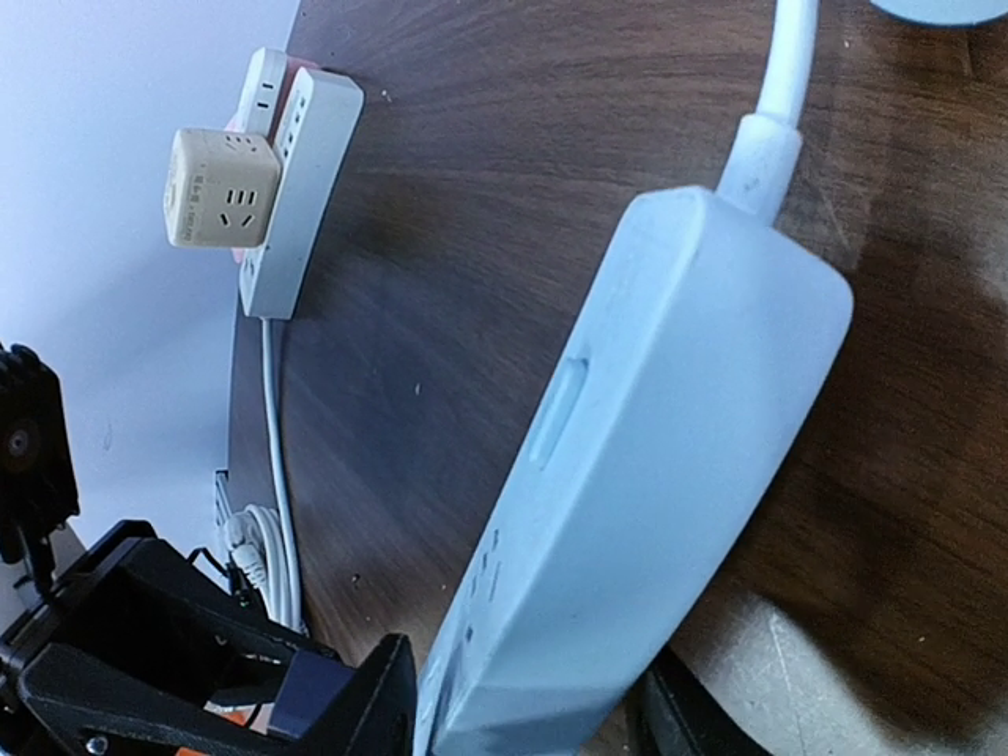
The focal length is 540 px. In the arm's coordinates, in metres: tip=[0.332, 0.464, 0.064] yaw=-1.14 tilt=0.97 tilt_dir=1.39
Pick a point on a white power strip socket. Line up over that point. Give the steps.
White power strip socket: pixel (323, 109)
Where the gripper would land: (520, 660)
Offset right in the image ≈ -0.170 m
Offset up in the image ≈ 0.210 m
Image right, in the arm's axes = (cos(yaw), sin(yaw)) = (cos(-1.14), sin(-1.14)) = (0.418, -0.909)
Image up, in the arm's axes = (-sin(yaw), cos(yaw)) = (0.909, 0.418)
Move = offset right × image right + offset up × image up = -0.170 × (0.418, -0.909) + 0.210 × (0.909, 0.418) = (0.120, 0.242) m
Goal = tip + move = (0.332, 0.464) + (0.120, 0.242) = (0.452, 0.706) m
Distance to move = √(0.120² + 0.242²) = 0.270 m
Lined up to begin with (within 0.02 m)? 0.270 ≥ 0.02, so no
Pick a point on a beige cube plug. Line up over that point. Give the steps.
Beige cube plug: pixel (222, 172)
Where the gripper would land: (520, 660)
Offset right in the image ≈ -0.200 m
Offset up in the image ≈ 0.176 m
Image right, in the arm's axes = (cos(yaw), sin(yaw)) = (cos(-1.14), sin(-1.14)) = (0.418, -0.909)
Image up, in the arm's axes = (-sin(yaw), cos(yaw)) = (0.909, 0.418)
Move = offset right × image right + offset up × image up = -0.200 × (0.418, -0.909) + 0.176 × (0.909, 0.418) = (0.076, 0.255) m
Goal = tip + move = (0.332, 0.464) + (0.076, 0.255) = (0.408, 0.719) m
Distance to move = √(0.076² + 0.255²) = 0.266 m
Lined up to begin with (within 0.02 m)? 0.266 ≥ 0.02, so no
